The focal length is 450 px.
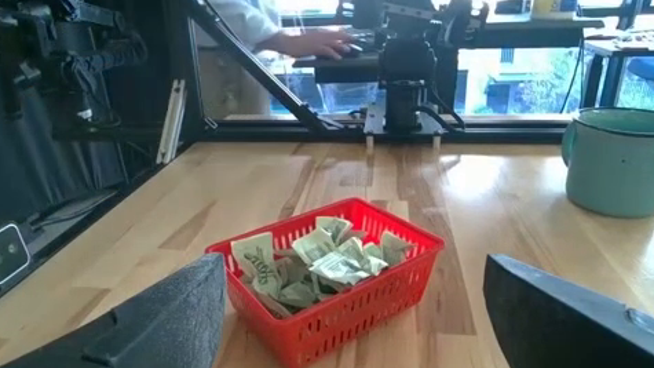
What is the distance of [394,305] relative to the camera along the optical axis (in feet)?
1.123

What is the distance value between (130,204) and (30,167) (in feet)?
6.920

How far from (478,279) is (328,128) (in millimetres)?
411

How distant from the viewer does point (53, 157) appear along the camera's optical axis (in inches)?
90.33

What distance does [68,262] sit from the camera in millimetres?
430

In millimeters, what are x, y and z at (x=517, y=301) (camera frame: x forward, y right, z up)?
(92, 39, -24)

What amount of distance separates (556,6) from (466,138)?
2.040 feet

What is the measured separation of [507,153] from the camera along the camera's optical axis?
68.0 centimetres

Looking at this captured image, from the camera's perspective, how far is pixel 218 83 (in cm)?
80.9

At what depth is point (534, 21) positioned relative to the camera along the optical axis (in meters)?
1.130

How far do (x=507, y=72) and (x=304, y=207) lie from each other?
309.1 centimetres

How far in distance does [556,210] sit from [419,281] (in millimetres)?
252

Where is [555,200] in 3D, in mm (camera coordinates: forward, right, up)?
(532, 269, -20)

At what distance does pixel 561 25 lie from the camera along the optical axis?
111.2 cm

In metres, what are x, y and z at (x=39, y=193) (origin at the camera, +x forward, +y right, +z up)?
(2.290, -1.496, -0.050)

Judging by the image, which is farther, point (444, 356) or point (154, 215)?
point (154, 215)

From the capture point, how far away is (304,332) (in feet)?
0.948

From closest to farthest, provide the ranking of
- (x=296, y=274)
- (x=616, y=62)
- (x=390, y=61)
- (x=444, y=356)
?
(x=444, y=356), (x=296, y=274), (x=390, y=61), (x=616, y=62)

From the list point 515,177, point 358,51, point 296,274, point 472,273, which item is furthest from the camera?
point 358,51

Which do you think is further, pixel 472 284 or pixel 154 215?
pixel 154 215

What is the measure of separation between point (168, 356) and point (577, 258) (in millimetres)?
432

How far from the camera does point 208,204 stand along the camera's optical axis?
0.541 meters
